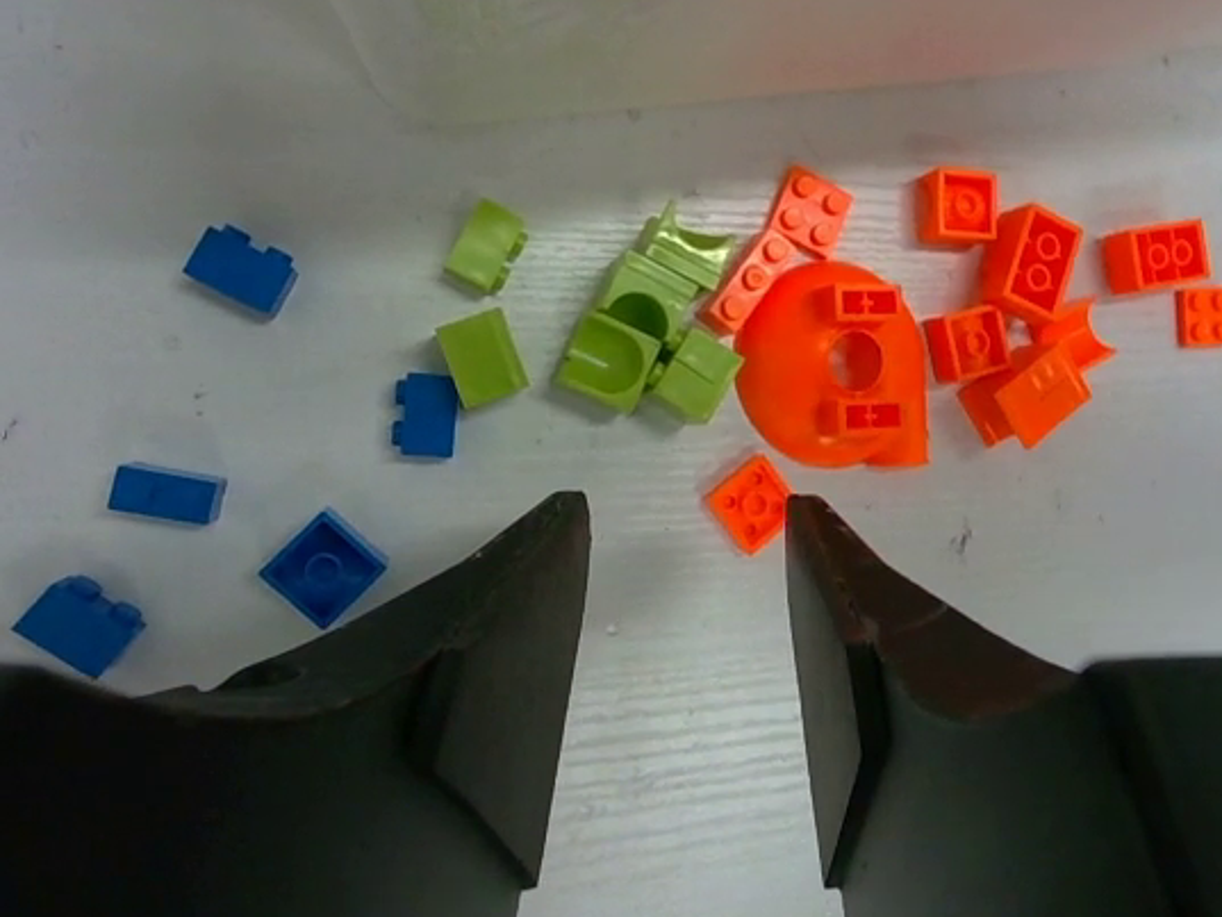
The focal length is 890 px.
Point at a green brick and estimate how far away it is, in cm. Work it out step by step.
Location: (479, 344)
Endpoints: (468, 319), (497, 398)
Apparent size = √((497 − 468)² + (398 − 319)²) = 84 px
Physical size ≈ 1.5 cm
Depth = focal length × physical size ÷ apparent size = 890 × 1.5 ÷ 84 = 15.9 cm
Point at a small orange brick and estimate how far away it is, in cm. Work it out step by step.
Location: (1207, 310)
Endpoints: (1203, 287), (1207, 346)
Apparent size = √((1207 − 1203)² + (346 − 287)²) = 59 px
Physical size ≈ 1.6 cm
Depth = focal length × physical size ÷ apparent size = 890 × 1.6 ÷ 59 = 24.1 cm
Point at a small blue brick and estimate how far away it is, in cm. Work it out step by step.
Location: (326, 567)
Endpoints: (291, 601), (359, 533)
Apparent size = √((359 − 291)² + (601 − 533)²) = 96 px
Physical size ≈ 1.7 cm
Depth = focal length × physical size ÷ apparent size = 890 × 1.7 ÷ 96 = 15.8 cm
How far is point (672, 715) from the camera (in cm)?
19.1
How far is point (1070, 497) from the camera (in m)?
0.227
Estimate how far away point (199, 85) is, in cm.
16.2
